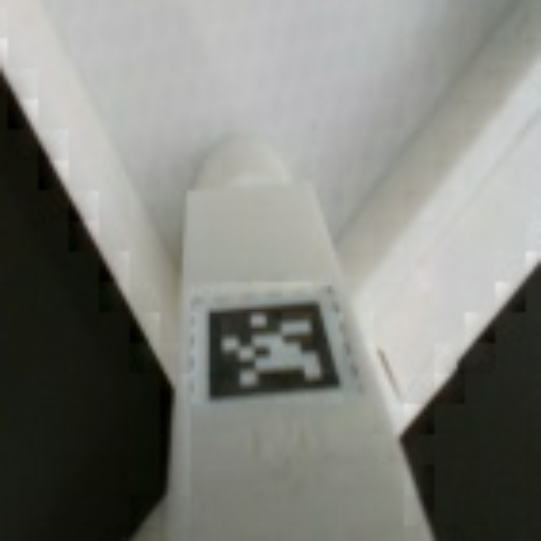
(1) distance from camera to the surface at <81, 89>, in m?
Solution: About 0.161 meters from the camera.
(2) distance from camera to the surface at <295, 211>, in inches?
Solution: I'd estimate 4.9 inches.
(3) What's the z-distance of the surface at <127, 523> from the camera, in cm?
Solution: Around 19.1 centimeters.
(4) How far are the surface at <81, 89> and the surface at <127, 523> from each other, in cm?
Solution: Looks like 7.9 centimeters.
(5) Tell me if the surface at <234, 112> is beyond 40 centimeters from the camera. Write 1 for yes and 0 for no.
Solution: 0
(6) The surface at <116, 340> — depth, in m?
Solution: I'd say 0.180 meters.
